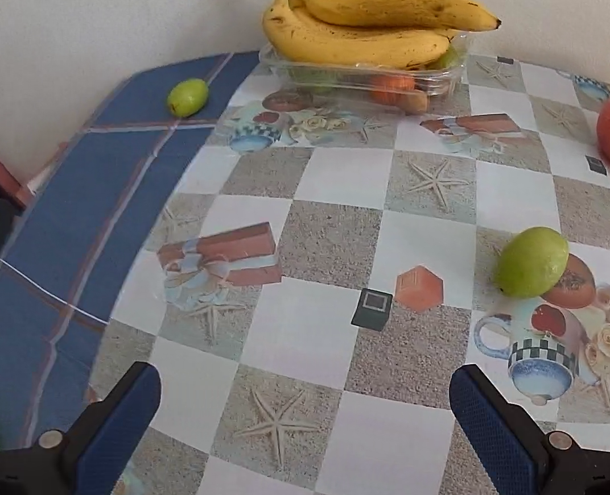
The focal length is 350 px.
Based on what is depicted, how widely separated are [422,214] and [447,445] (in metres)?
0.15

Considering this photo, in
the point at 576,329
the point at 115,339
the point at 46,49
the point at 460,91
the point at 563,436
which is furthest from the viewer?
the point at 46,49

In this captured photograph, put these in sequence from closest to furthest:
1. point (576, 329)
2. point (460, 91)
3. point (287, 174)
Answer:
point (576, 329) → point (287, 174) → point (460, 91)

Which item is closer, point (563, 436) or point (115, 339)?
point (563, 436)

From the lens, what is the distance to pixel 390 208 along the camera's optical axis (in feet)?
0.80

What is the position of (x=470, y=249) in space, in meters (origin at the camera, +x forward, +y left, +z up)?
(0.216, -0.111, -0.001)

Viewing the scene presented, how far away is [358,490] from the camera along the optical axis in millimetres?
156

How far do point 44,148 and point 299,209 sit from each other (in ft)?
3.06

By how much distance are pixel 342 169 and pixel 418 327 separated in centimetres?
13.7

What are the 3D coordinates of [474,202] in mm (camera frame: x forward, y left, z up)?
(233, -124, 34)

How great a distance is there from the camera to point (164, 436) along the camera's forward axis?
19.1 centimetres

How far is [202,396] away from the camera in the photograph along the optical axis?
201 mm

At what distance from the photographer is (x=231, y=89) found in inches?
15.02

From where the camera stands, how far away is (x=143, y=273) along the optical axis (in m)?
0.26

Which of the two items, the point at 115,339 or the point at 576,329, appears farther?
the point at 115,339

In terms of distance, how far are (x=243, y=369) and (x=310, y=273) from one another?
7.6 centimetres

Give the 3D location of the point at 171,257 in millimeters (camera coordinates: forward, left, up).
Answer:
(261, 105, -7)

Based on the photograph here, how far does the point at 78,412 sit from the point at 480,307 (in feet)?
0.99

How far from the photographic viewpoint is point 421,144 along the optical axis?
0.887 feet

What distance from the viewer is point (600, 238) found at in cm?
19.3

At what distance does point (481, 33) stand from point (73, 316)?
51.8 cm

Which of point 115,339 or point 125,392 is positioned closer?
point 125,392

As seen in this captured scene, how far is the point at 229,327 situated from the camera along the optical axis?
22.3cm
